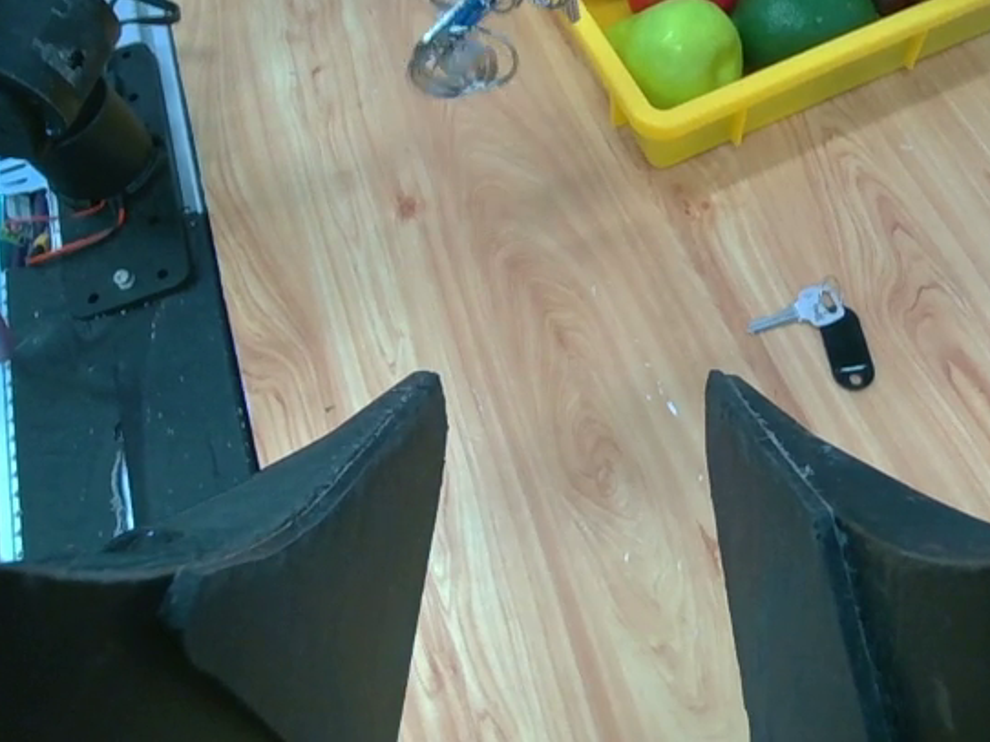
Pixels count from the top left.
1. How much approach distance remains between the fingertips and the silver key located at (x=815, y=311)?
18.5 cm
2. Is the tool tip left of the yellow tray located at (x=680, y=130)? (yes/no)
yes
3. Find the distance between the yellow tray and the camera.
41.5 cm
4. how far is the silver key located at (x=815, y=311) off the gripper centerline, left or right?
right 13.3 cm
